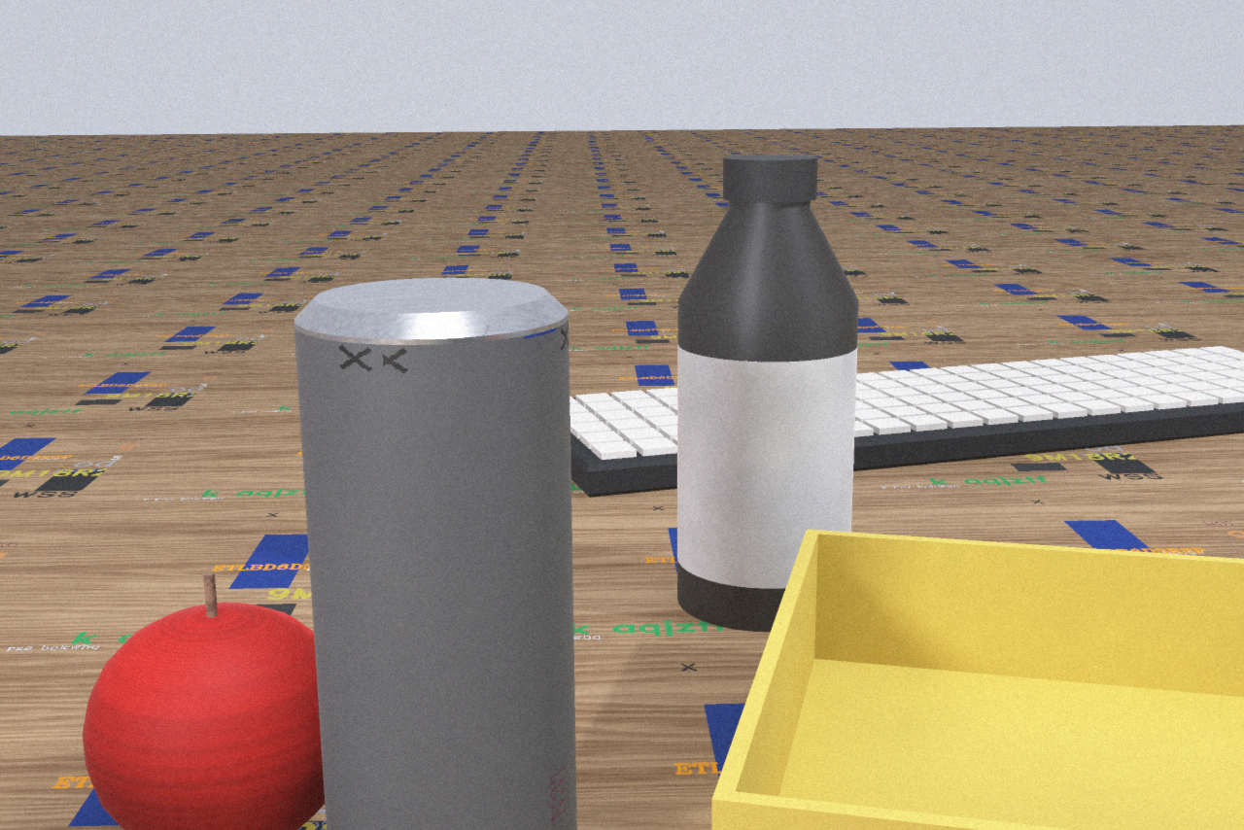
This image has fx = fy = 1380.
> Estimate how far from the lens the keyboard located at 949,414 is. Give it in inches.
26 inches
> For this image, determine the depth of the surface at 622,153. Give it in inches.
126 inches
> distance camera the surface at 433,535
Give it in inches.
10 inches
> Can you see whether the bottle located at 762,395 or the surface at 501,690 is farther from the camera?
The bottle located at 762,395
